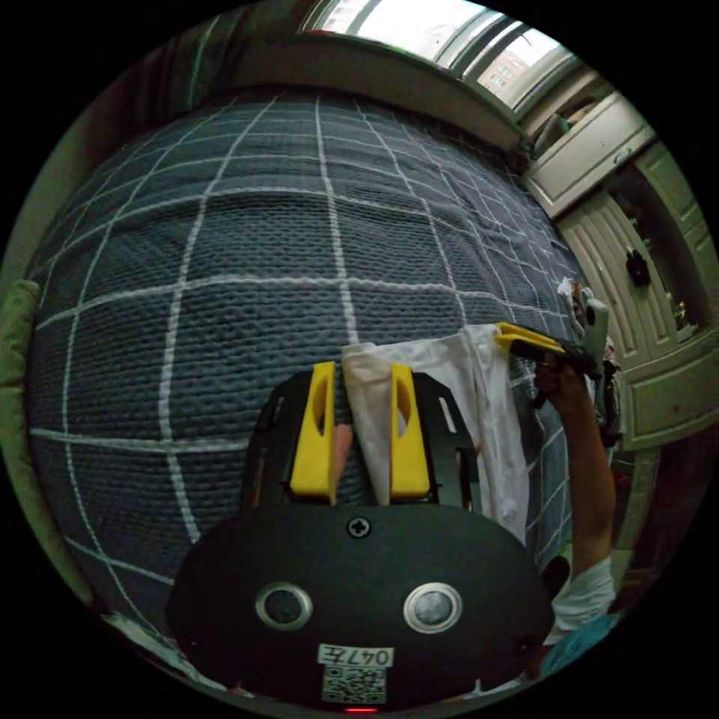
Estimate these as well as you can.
Q: Is point (344,269) more in the foreground than point (348,187)?
1: No
2: Yes
A: 2
Q: closer to camera: point (225,213) or point (451,196)?
1: point (451,196)
2: point (225,213)
A: 2
Q: depth from camera for point (350,211)
1: 50.9 cm
2: 27.1 cm
A: 2
Q: Point (473,198) — depth?
1: 29.7 cm
2: 11.0 cm
3: 18.1 cm
4: 48.9 cm
A: 4
Q: What is the true 3D distance from point (451,196) to point (344,269)?
1: 7.2 cm
2: 24.8 cm
3: 46.0 cm
4: 13.3 cm
A: 3
Q: distance from camera to point (332,247)?
1: 11.3 cm
2: 24.2 cm
A: 2
Q: Now find how far point (348,187) is from point (332,247).
1: 8.0 cm
2: 16.0 cm
A: 2
Q: Based on this photo, what's the distance between point (350,211) and point (225,213)?
1: 39.0 cm
2: 18.1 cm
A: 2
